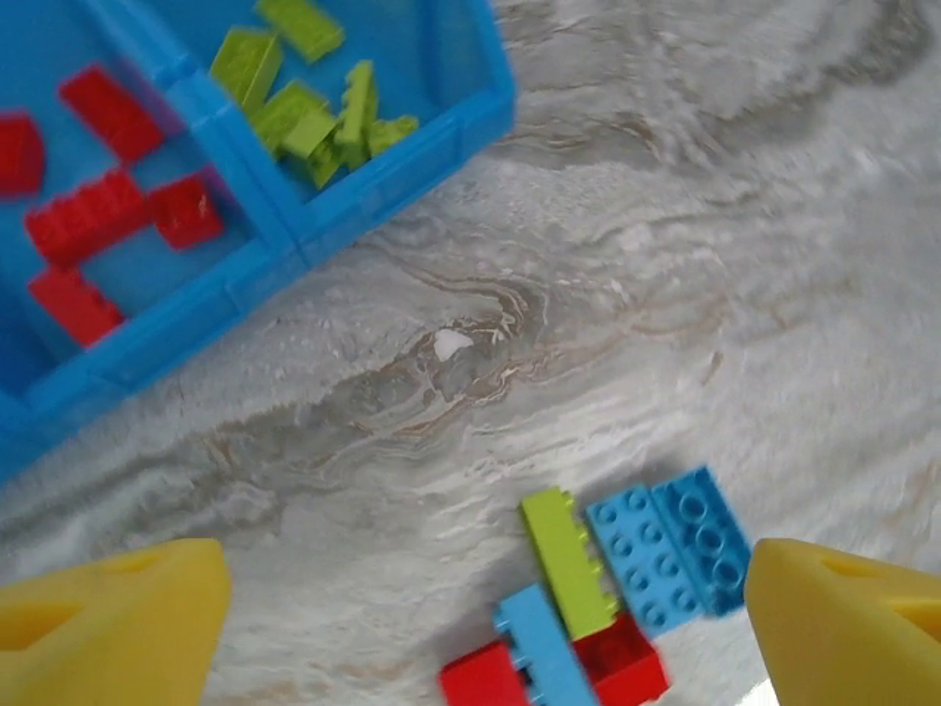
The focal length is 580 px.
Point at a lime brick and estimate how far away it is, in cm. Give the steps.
Position in the image: (246, 65)
Opposite edges: (218, 51), (273, 79)
Size in pixels = √((273 - 218)² + (79 - 51)²) = 62 px
Real size ≈ 4.0 cm
Depth = focal length × real size / size in pixels = 580 × 4.0 / 62 = 37.4 cm
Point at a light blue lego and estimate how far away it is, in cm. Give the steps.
Position in the image: (524, 618)
Opposite edges: (516, 669), (569, 643)
Size in pixels = √((569 - 516)² + (669 - 643)²) = 59 px
Real size ≈ 2.5 cm
Depth = focal length × real size / size in pixels = 580 × 2.5 / 59 = 24.6 cm
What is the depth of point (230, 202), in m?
0.30
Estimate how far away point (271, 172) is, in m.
0.27
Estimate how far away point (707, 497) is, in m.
0.28
